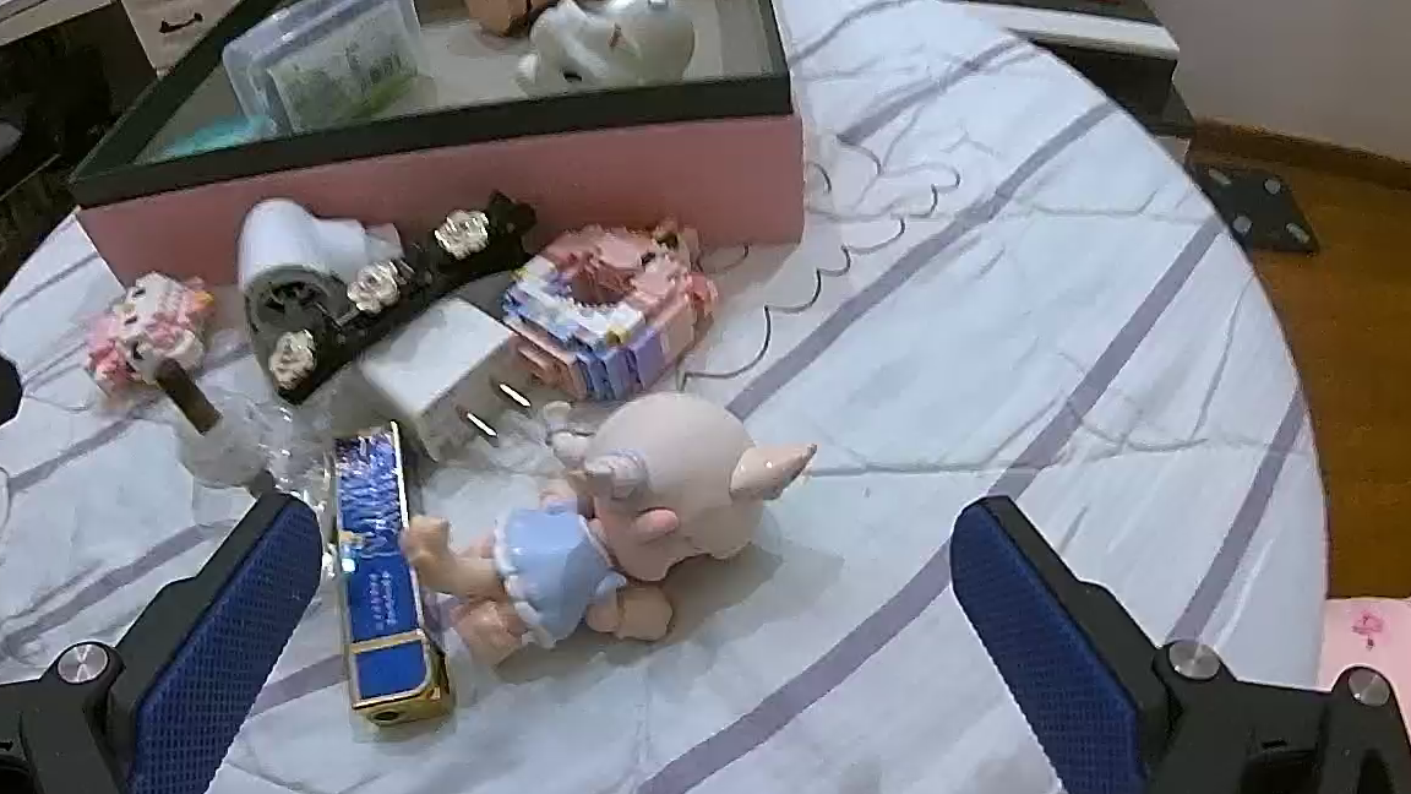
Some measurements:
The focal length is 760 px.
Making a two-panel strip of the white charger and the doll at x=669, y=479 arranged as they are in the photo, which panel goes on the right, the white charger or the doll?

The doll

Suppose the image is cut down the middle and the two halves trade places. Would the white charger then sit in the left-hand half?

No

